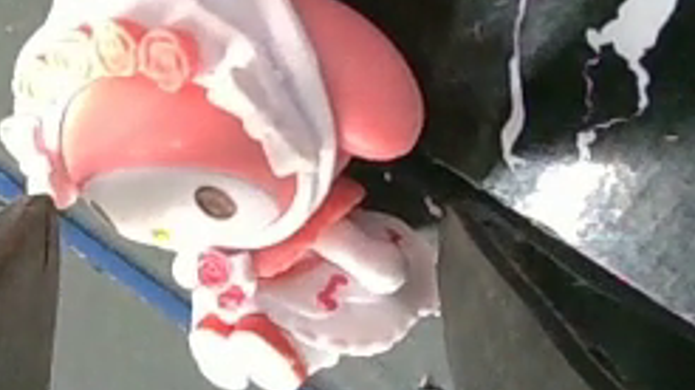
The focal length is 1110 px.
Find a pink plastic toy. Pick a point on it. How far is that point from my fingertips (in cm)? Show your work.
Where the fingertips would meet: at (246, 216), depth ≈ 14.9 cm
Pink plastic toy: at (202, 94), depth ≈ 12.9 cm
Forward = object depth - fingertip depth = 12.9 - 14.9 = -2.0 cm
Right of the fingertips ≈ -0.5 cm
Down from the fingertips ≈ -1.7 cm
Straight-line distance = √(forward² + right² + down²) = √((-2.0)² + (-0.5)² + (-1.7)²) = 2.7 cm
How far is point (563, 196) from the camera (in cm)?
15.2
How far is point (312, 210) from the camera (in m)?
0.134
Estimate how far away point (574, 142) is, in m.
0.147
